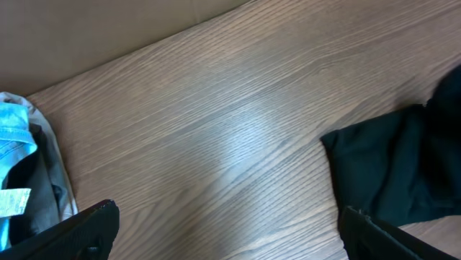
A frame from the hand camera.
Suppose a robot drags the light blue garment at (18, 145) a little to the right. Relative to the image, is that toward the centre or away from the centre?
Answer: Toward the centre
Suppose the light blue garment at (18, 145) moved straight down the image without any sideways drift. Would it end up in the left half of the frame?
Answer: Yes
